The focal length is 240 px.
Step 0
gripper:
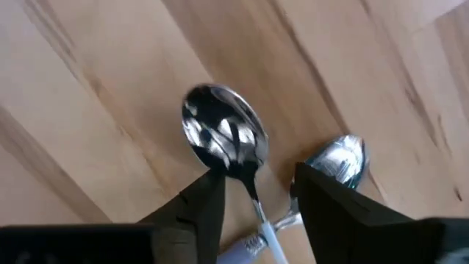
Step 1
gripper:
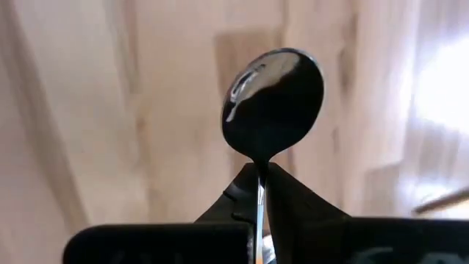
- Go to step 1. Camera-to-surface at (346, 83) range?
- About 15.2cm.
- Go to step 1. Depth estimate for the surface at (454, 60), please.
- About 16.4cm.
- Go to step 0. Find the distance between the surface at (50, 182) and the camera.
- About 12.3cm.
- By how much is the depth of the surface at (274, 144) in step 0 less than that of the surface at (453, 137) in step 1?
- 6.3cm.
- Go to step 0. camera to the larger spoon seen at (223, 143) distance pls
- About 10.3cm.
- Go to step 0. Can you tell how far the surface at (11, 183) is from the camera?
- About 12.2cm.
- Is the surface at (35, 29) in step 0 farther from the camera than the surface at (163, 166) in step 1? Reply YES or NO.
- NO.
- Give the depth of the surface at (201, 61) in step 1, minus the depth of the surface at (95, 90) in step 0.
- 2.0cm.
